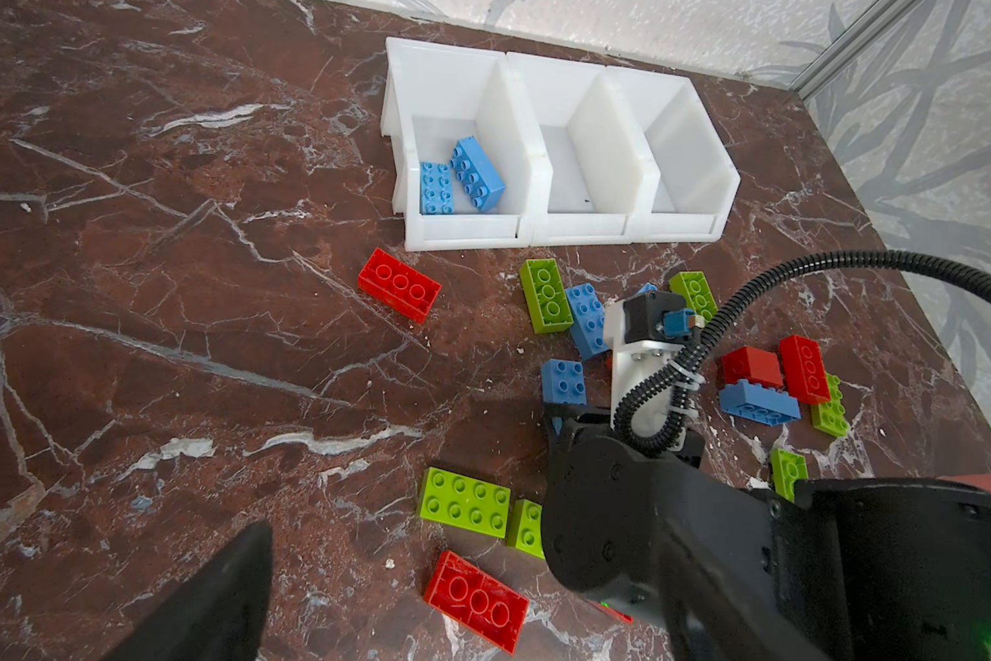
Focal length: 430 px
Question: After turning the image 90 degrees clockwise, is the blue lego at (x=745, y=401) below or above the green lego at (x=462, y=502)?
Answer: Below.

Question: If a detector's box slid from the red cube lego at (x=467, y=594) onto the blue lego at (x=745, y=401) by mistake, did it slide right or left?
Answer: Right.

Question: If the photo were flipped upside down, which of the red cube lego at (x=467, y=594) or the blue lego at (x=745, y=401) would end up nearer the bottom edge?
Answer: The blue lego.

Question: Cropping in from just one edge, from which edge, bottom or top, would the green lego at (x=462, y=502) survive longer than the blue lego at (x=745, y=401)?
Answer: Top.

